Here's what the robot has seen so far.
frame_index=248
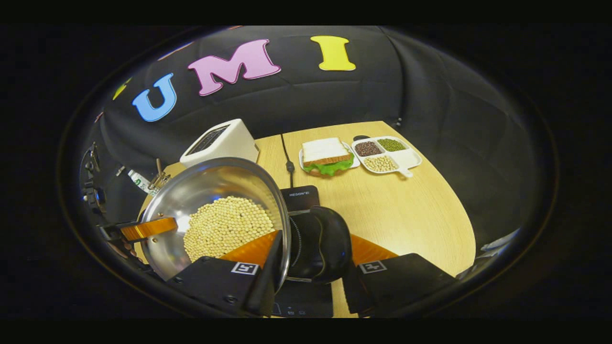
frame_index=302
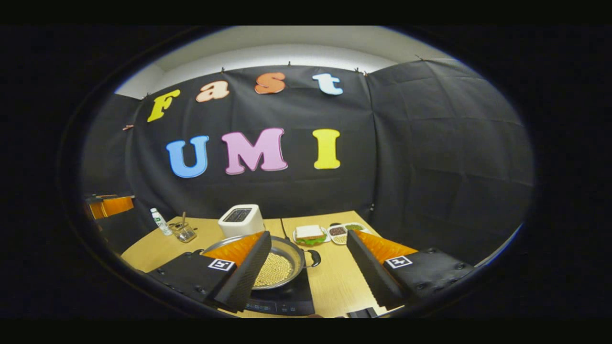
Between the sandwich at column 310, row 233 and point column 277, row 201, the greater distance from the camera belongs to point column 277, row 201.
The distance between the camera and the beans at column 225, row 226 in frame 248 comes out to 18.5 cm.
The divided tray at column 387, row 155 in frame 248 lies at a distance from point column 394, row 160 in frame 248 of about 2.6 cm.
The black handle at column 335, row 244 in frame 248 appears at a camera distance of 9.8 cm.
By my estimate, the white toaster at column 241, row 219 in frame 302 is 47.4 cm from the camera.
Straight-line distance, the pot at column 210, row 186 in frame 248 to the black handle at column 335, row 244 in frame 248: 22.7 cm.
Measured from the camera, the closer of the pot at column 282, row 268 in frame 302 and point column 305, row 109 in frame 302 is the pot at column 282, row 268 in frame 302.
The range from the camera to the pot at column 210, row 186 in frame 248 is 21.2 cm.
